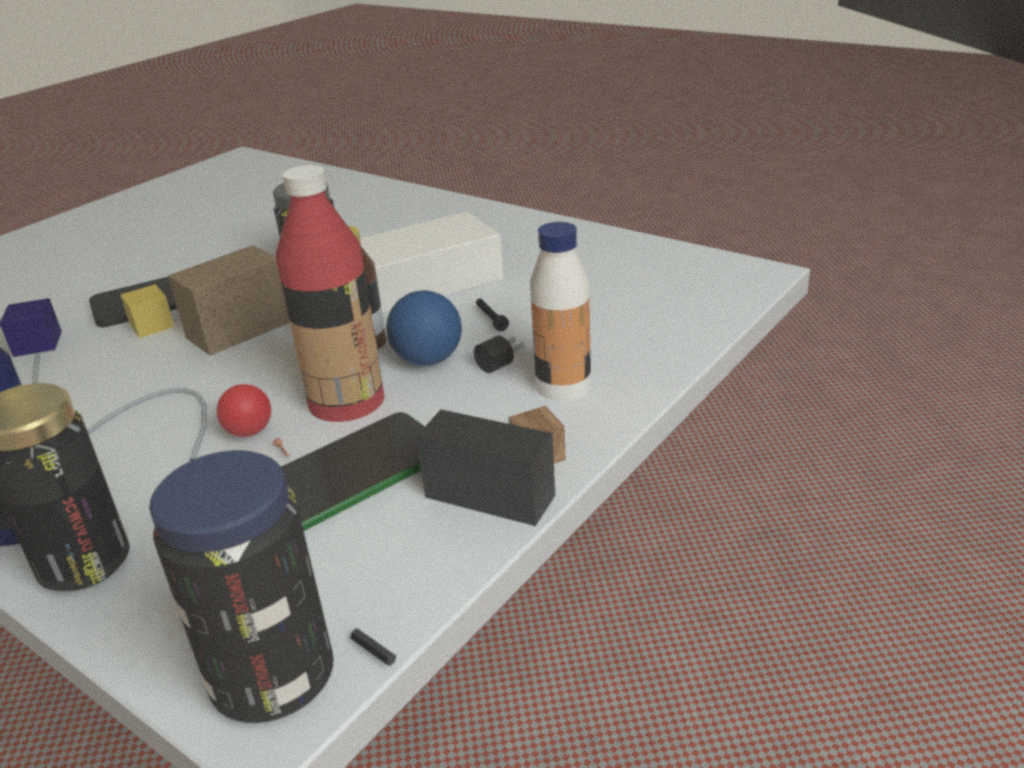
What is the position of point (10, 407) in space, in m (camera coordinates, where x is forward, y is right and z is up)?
(0.560, -0.303, -0.014)

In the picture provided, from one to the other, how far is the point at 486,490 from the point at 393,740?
2.723ft

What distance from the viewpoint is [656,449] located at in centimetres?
187.1

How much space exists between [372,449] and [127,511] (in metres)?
0.182

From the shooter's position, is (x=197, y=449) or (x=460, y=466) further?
(x=197, y=449)

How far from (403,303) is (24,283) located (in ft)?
1.683

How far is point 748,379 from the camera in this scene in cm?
206.9

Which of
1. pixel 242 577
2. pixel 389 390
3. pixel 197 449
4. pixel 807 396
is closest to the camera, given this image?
pixel 242 577

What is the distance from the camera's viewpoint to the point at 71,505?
1.886ft

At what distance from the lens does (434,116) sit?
3.974m

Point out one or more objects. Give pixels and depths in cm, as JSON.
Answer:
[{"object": "cube", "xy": [147, 311], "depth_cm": 89.9}, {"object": "phone", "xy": [354, 467], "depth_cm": 69.2}]

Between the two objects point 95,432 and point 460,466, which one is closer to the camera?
point 460,466

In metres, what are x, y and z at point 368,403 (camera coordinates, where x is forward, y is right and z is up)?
(0.761, -0.118, -0.016)

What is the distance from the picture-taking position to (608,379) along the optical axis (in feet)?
2.586

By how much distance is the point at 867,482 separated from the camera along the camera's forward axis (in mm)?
1743

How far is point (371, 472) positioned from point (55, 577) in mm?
218

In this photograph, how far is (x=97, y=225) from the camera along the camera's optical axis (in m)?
1.172

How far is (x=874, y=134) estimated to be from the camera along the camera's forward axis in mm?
3415
